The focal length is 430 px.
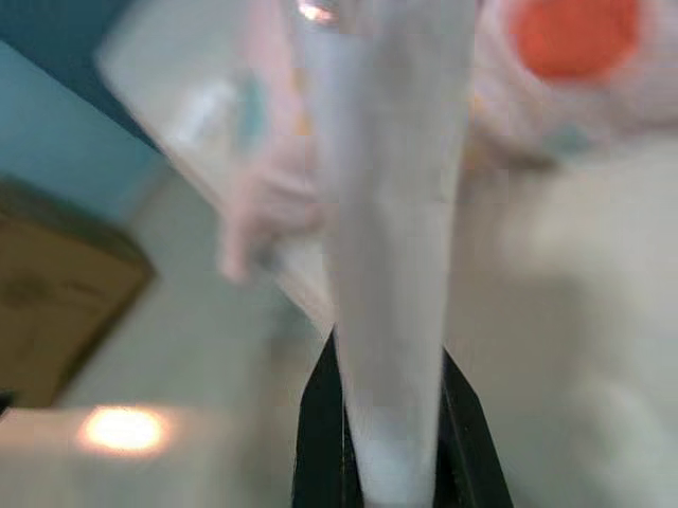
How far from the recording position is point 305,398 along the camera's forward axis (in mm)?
72

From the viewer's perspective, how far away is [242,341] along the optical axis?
878 mm

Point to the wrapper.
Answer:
[386, 232]

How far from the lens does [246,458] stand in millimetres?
810

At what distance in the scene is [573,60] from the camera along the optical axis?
189 millimetres

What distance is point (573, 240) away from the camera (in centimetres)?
24.1

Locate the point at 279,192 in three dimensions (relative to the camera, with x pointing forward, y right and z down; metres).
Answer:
(0.260, -0.037, -0.033)

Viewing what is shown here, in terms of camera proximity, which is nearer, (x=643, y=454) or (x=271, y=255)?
(x=643, y=454)

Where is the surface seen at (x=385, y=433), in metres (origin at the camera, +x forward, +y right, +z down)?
(0.070, 0.007, 0.030)

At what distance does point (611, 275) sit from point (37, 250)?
986mm

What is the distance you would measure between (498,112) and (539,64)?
0.027 meters

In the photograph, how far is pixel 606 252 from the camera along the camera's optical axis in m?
0.232

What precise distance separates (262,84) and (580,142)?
6.79 inches

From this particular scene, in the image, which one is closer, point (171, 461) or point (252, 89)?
point (252, 89)

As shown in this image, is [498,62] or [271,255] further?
[271,255]

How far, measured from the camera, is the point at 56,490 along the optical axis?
89.8cm

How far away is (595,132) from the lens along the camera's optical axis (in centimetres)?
21.1

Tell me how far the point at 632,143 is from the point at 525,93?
0.066 m
